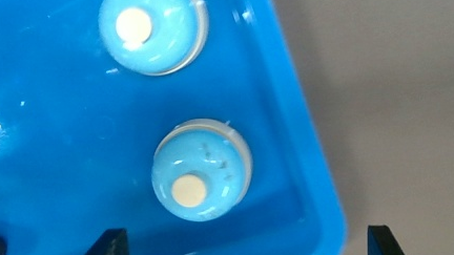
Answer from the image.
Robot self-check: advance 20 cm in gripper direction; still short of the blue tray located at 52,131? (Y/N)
N
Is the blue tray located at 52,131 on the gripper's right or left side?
Left
